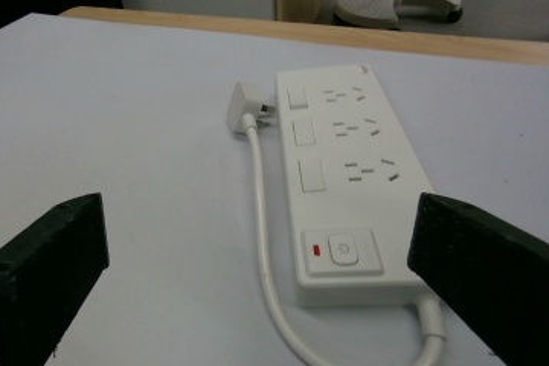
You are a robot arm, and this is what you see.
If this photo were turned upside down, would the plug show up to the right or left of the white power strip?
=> Right.
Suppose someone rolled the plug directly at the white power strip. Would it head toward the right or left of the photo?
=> Right.
